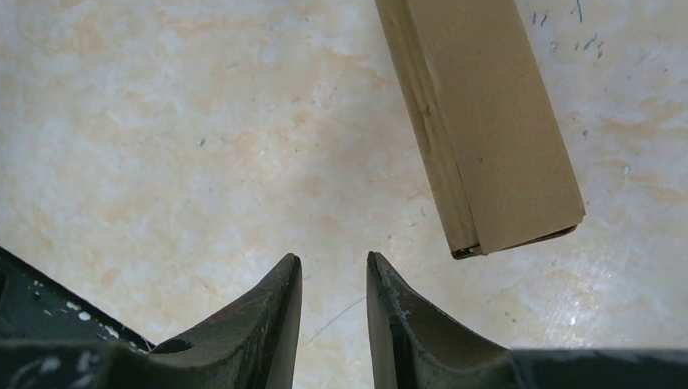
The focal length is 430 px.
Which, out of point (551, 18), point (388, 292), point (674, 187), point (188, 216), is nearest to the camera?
point (388, 292)

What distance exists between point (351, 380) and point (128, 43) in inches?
12.71

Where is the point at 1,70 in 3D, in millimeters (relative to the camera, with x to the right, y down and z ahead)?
(-329, -119, 413)

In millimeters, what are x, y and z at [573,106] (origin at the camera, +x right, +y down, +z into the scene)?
(136, -52, 254)

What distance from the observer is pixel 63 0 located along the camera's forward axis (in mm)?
390

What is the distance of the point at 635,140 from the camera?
243 millimetres

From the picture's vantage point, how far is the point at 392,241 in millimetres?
286

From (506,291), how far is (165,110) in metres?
0.29

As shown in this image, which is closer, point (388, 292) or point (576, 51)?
point (388, 292)

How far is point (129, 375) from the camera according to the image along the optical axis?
35 mm

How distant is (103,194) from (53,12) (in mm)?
178

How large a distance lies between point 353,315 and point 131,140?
233 mm

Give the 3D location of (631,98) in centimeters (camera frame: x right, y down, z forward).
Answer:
(16.4, -5.5, 24.5)

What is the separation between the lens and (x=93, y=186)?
37.1 centimetres

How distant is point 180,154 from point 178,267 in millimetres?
89

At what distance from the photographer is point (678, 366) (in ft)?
0.11

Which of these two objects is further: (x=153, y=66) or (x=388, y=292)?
(x=153, y=66)

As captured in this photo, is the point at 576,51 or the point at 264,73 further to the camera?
the point at 264,73

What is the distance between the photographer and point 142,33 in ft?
1.18

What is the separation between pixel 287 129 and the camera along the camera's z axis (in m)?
0.31

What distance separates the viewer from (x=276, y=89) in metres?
0.32

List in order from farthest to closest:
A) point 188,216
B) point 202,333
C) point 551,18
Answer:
point 188,216
point 551,18
point 202,333

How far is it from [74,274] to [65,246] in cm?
2.7
